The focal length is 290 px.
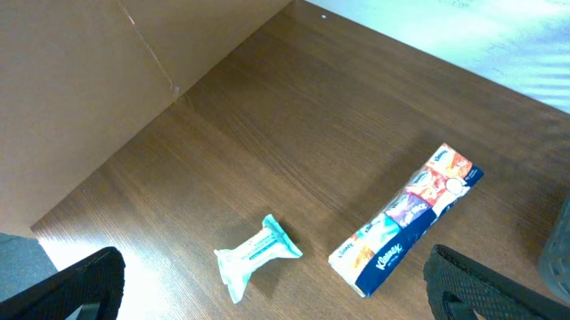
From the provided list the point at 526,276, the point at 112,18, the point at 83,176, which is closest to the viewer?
the point at 526,276

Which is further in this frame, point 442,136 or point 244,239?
point 442,136

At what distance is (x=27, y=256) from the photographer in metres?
1.262

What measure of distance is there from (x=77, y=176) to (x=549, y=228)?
2.748 feet

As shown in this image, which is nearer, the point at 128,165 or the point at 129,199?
the point at 129,199

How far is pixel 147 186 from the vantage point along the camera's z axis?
56.4 centimetres

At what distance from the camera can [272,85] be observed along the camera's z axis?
0.641 m

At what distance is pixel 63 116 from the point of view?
1.604 feet

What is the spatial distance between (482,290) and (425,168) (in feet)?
1.368

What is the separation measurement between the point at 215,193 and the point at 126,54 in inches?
11.66

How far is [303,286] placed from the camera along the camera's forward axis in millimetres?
449

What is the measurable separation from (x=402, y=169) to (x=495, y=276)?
0.468m

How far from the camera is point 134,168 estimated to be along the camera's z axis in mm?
586

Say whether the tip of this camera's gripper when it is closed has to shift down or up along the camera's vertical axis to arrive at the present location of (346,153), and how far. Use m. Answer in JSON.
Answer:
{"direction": "up", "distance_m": 0.048}

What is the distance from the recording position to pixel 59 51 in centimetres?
43.3

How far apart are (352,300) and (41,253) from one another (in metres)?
1.449

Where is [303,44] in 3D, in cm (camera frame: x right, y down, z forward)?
(4.2, -27.9, 68.9)

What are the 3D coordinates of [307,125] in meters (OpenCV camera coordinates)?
(0.044, -0.070, 0.582)

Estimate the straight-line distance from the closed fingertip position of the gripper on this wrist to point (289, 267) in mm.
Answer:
394

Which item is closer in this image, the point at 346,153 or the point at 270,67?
the point at 346,153

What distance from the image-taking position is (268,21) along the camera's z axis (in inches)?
29.19

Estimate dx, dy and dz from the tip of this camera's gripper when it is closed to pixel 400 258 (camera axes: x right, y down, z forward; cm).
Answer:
(16.1, 10.3, 30.8)

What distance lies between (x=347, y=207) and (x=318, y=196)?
54 millimetres

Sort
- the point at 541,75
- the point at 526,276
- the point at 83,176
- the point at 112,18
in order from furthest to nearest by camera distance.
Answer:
1. the point at 83,176
2. the point at 541,75
3. the point at 112,18
4. the point at 526,276

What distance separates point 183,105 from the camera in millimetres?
646

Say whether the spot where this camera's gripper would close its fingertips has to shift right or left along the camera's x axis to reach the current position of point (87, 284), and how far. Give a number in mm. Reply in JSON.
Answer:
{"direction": "left", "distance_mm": 49}

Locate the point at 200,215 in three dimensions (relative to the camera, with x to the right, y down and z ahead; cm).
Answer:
(-15.3, 9.9, 52.2)
